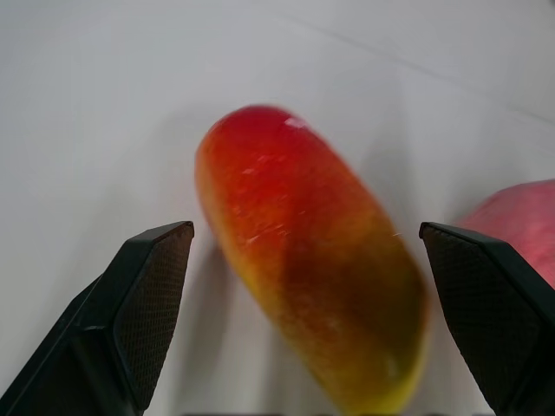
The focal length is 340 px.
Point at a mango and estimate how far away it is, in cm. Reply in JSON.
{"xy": [312, 261], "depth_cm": 9.2}
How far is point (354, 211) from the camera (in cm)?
10.0
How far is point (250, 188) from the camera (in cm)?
10.2
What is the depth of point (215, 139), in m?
0.115
